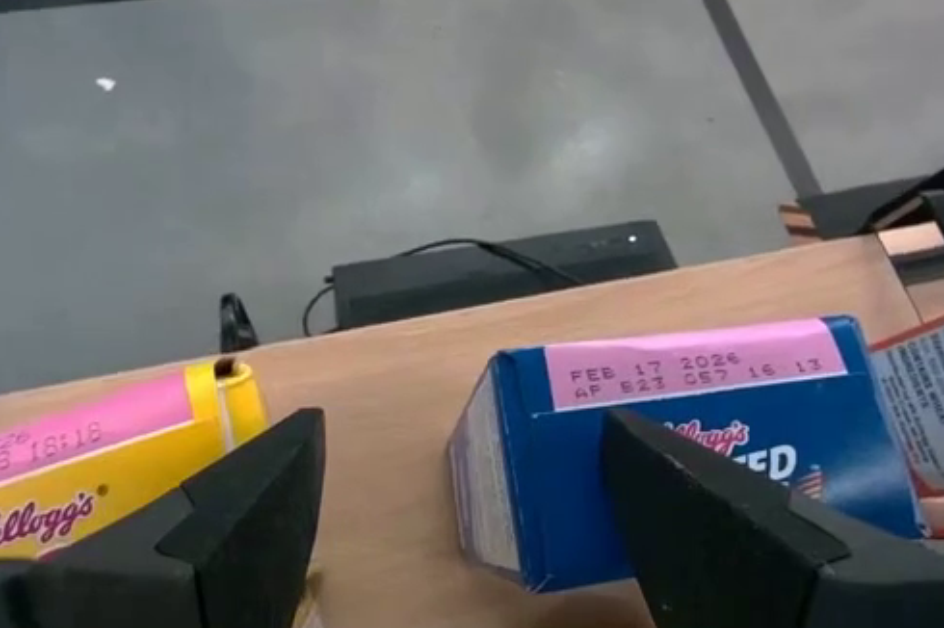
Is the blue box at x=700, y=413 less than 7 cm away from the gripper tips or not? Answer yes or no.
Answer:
yes
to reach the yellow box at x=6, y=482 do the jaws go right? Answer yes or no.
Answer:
no
